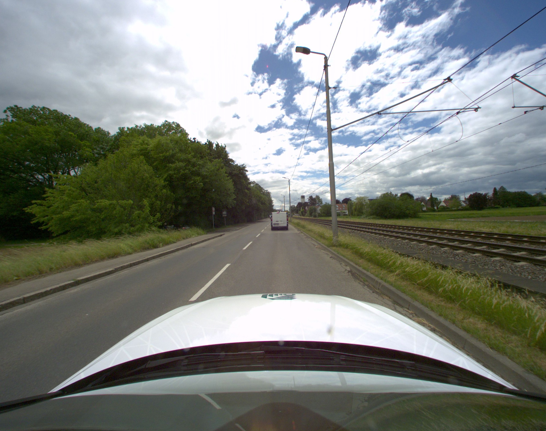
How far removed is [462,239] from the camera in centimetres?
958

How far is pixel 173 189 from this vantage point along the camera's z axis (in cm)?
2456

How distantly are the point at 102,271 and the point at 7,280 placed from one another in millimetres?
2037

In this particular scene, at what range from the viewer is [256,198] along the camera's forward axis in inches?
2010

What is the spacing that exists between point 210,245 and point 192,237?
5.19 metres

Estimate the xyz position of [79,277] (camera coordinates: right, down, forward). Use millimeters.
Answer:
(-5161, 1647, 5639)

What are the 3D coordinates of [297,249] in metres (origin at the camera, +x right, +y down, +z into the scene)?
(1.10, 1.52, 9.49)

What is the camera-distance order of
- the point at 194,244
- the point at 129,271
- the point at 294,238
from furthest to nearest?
the point at 294,238, the point at 194,244, the point at 129,271

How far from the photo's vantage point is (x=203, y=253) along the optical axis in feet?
30.5

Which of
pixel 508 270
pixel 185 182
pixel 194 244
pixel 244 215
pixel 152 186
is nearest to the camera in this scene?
pixel 508 270

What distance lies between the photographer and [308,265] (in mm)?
6372

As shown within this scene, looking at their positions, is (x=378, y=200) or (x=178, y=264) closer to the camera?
(x=178, y=264)

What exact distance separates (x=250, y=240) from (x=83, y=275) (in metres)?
8.57

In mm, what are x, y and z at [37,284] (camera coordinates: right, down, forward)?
(-6003, 1737, 5391)

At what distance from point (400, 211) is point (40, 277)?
72812 millimetres

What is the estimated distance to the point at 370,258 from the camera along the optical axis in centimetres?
613

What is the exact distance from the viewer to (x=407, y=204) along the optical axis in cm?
6901

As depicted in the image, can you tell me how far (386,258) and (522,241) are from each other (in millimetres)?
9333

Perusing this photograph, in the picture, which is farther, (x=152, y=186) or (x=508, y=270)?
(x=152, y=186)

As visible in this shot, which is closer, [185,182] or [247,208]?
[185,182]

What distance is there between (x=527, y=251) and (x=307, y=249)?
7.49 m

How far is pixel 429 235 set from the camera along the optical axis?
1163cm

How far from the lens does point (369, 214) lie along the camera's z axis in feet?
230
